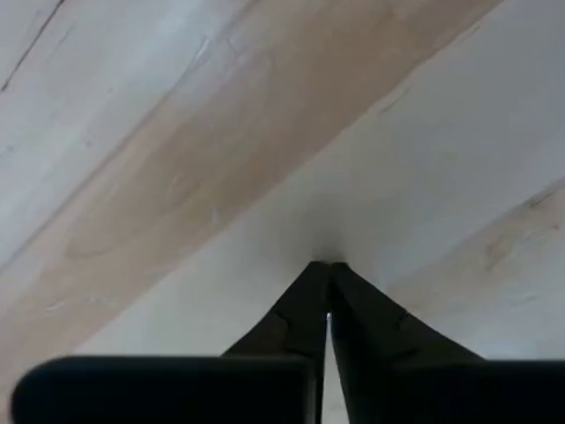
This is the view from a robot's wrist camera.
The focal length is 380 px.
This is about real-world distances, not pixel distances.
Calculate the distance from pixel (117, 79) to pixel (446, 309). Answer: 4.1 inches
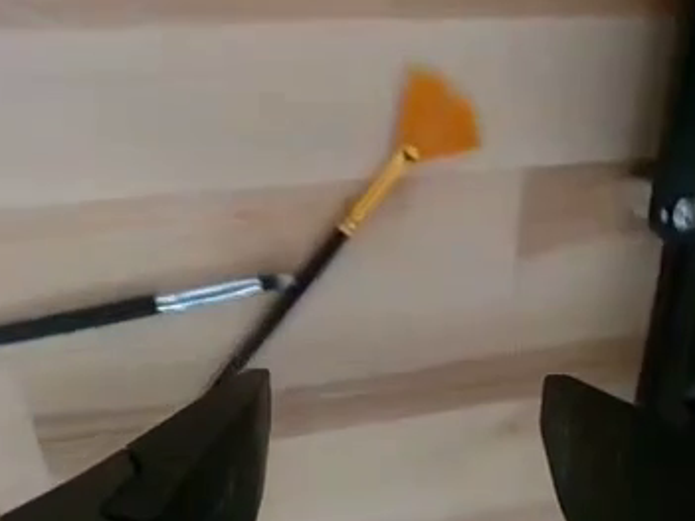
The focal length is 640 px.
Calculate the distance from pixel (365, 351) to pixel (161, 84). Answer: 4.0 inches
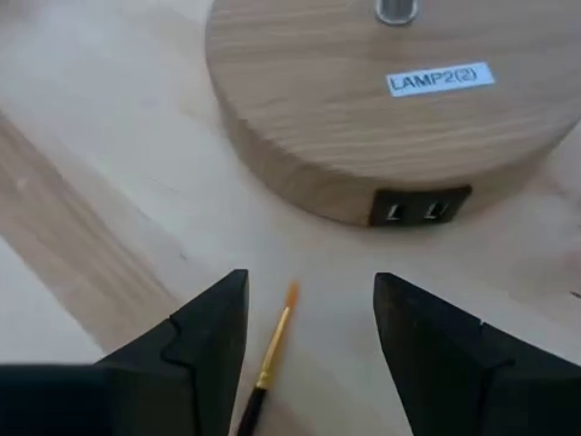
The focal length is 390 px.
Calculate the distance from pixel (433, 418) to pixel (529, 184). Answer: 3.9 inches
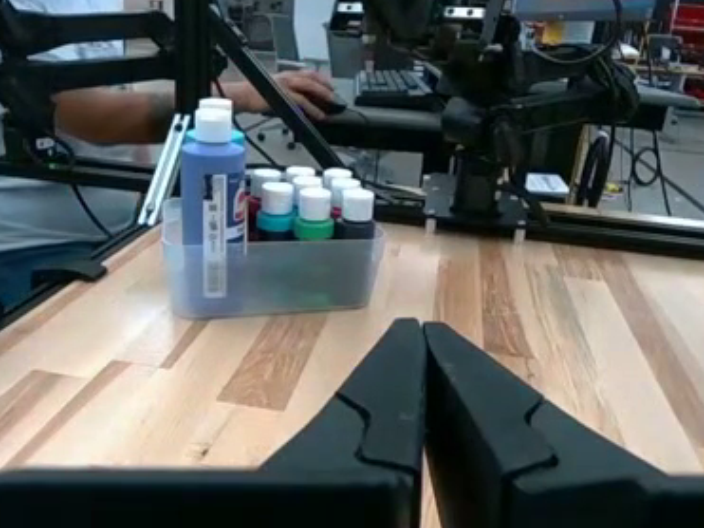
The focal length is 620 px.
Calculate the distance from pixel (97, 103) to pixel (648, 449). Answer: 31.5 inches
